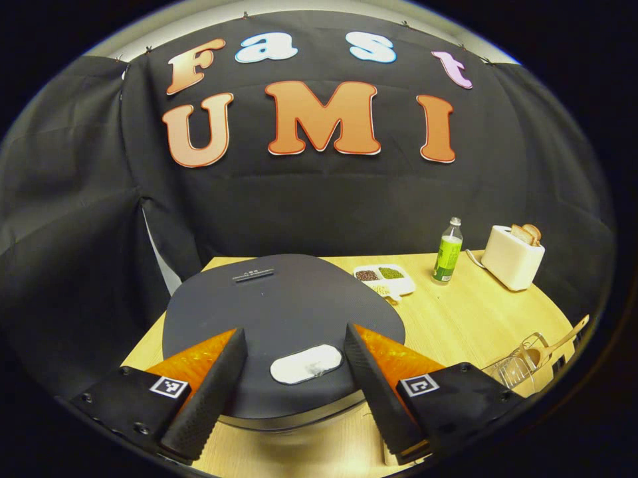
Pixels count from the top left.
What is the Euclidean distance between the surface at column 204, row 147 and the surface at column 316, row 339? A rough figure will do. Write numbers in words.
thirty inches

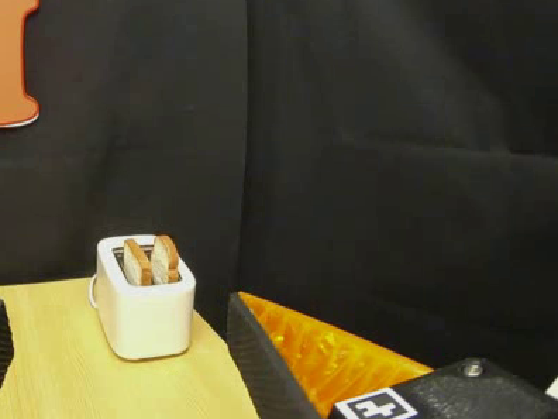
What is the Euclidean distance between the surface at column 434, row 201 and the surface at column 96, row 359? A rough figure will do. Write numbers in words.
twenty-four inches

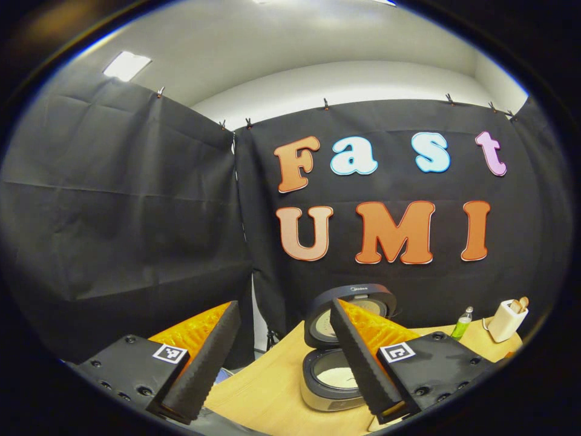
What is the Euclidean distance between the surface at column 201, row 248 and the surface at column 274, row 267? A rough figure will do. Write numbers in words.
nineteen inches

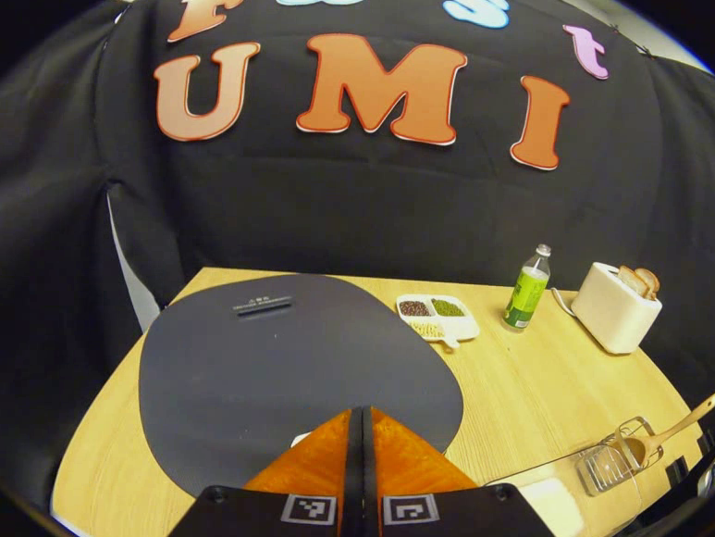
What is the Euclidean distance between the surface at column 392, row 427 and the surface at column 391, row 489? A rough figure will do. Write numbers in words.
two inches

